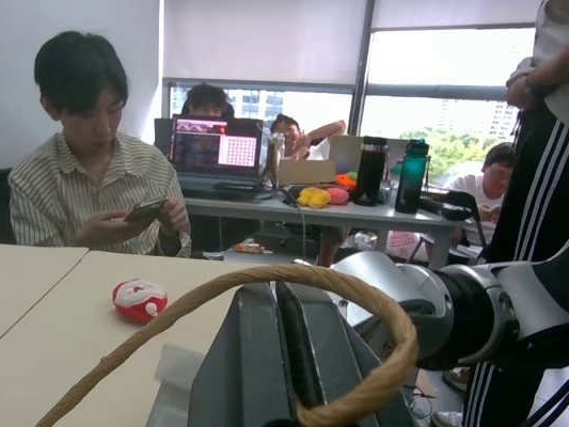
From the image, the width of the red-and-white plush toy located at (140, 299) is estimated at 2.7 inches.
In this image, the depth of the red-and-white plush toy located at (140, 299) is roughly 20.9 inches.
